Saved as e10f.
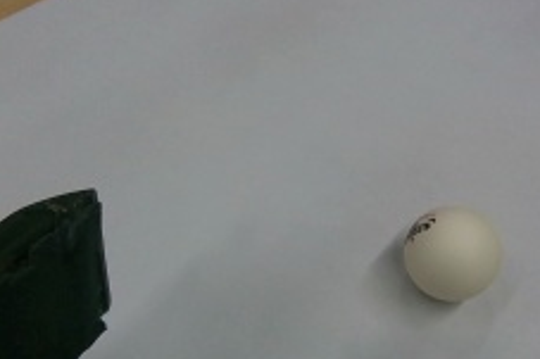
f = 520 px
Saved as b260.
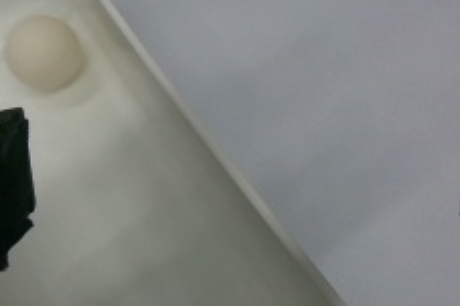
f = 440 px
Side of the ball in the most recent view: left.
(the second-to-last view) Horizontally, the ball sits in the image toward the right.
